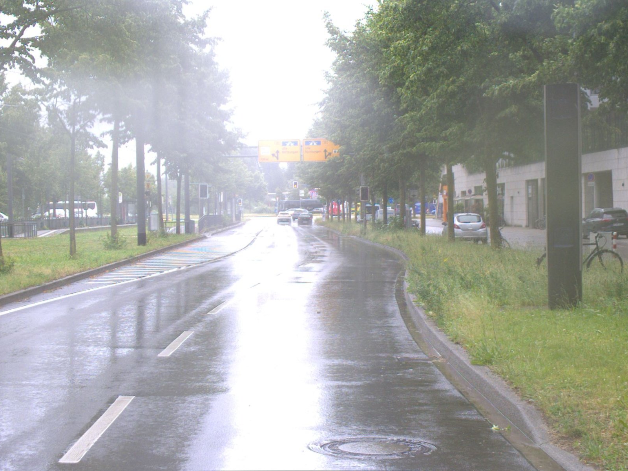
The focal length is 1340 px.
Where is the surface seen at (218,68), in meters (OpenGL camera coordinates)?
(-4.03, 6.99, -56.40)

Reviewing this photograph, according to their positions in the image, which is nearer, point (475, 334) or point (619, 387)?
point (619, 387)

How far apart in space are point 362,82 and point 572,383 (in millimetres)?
48047

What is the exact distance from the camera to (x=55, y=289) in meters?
24.8

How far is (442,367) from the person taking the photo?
17.1 metres

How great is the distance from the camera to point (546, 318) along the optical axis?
15872mm

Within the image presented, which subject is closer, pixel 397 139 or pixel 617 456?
pixel 617 456

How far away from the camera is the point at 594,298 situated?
19.1 m

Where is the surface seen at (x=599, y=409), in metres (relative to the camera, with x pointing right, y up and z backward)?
(1.97, -1.19, -9.27)

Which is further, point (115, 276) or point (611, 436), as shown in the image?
point (115, 276)

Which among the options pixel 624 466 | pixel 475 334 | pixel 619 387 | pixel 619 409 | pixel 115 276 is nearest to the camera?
pixel 624 466

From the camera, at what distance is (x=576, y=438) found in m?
8.70

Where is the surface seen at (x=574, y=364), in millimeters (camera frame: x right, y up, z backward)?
(2203, -1084, -11388)

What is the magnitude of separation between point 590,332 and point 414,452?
6.16 m

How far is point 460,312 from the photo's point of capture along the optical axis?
17.0 metres

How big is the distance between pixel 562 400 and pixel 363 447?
5.76 feet

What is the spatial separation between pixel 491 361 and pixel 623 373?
5.69ft

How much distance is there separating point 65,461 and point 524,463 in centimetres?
277

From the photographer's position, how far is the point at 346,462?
317 inches

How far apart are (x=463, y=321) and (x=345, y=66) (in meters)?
43.2

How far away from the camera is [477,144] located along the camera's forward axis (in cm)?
4017

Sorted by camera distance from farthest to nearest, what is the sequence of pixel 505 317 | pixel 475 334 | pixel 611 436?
pixel 505 317 → pixel 475 334 → pixel 611 436

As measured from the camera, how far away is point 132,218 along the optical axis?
1877 inches
